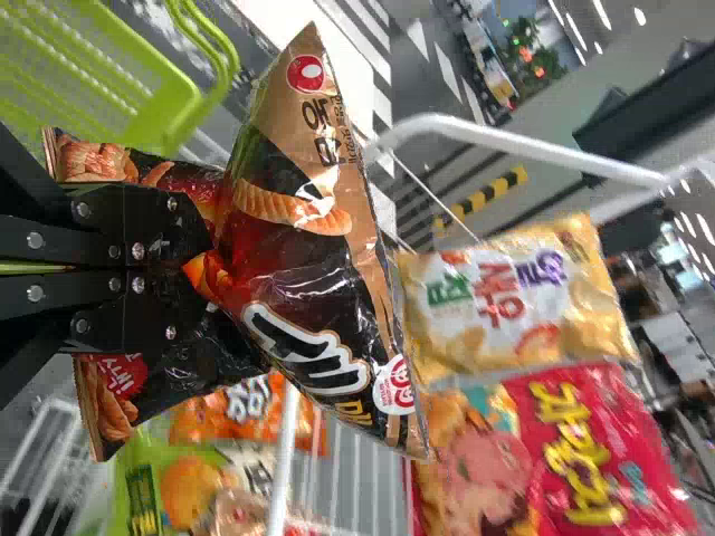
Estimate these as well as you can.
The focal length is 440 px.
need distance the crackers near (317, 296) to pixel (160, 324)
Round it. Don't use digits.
six centimetres

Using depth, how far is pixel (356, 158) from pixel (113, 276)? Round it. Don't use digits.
nine centimetres

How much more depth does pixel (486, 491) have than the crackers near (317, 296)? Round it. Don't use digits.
twenty-three centimetres

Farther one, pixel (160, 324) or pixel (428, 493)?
pixel (428, 493)

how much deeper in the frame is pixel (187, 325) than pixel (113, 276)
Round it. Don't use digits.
three centimetres

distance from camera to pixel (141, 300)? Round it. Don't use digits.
fourteen centimetres

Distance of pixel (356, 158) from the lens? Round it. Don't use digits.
fifteen centimetres

